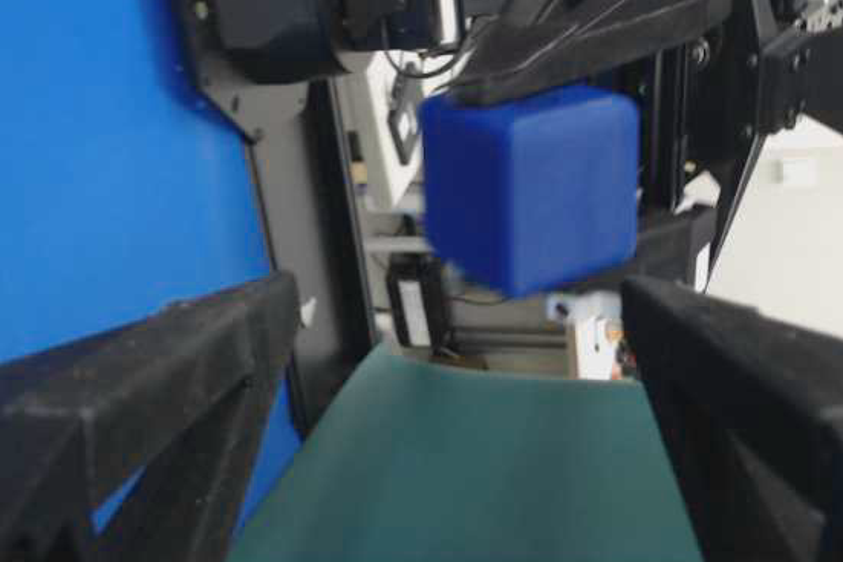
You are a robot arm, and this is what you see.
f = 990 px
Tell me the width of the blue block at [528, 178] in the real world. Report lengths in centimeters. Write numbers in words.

Five centimetres.

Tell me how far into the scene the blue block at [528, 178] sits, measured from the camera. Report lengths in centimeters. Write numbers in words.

Twenty-two centimetres.

